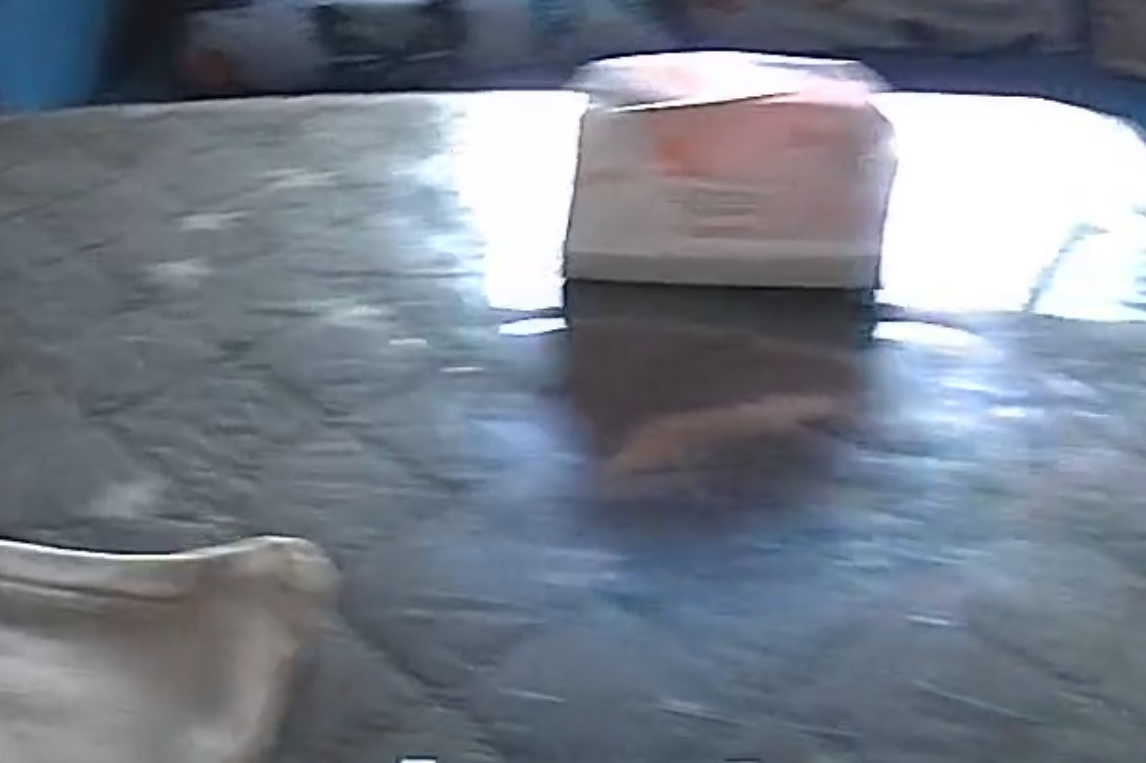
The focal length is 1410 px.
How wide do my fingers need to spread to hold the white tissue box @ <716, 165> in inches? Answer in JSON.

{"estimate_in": 4.2}

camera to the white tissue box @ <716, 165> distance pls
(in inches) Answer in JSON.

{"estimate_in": 18.5}

